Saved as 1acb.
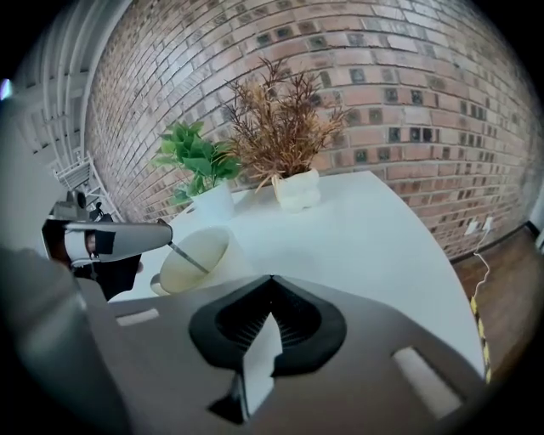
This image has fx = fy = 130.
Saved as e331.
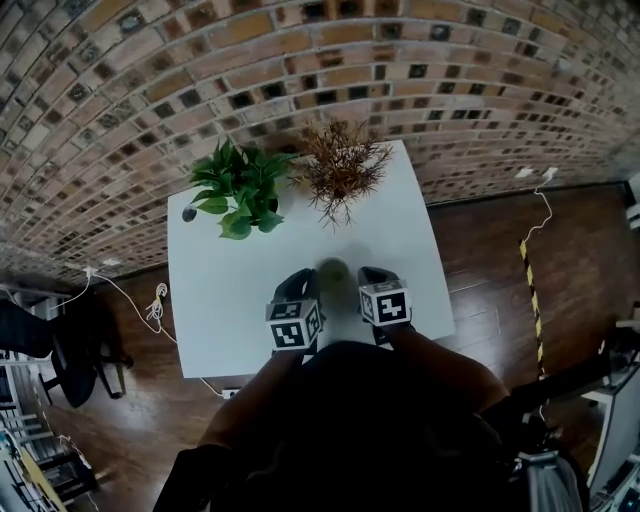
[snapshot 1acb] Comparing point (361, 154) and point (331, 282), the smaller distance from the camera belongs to point (331, 282).
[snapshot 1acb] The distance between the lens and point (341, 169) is 38 cm.
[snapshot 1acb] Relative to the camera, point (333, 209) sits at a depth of 25 cm.
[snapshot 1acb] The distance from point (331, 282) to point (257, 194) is 35 cm.
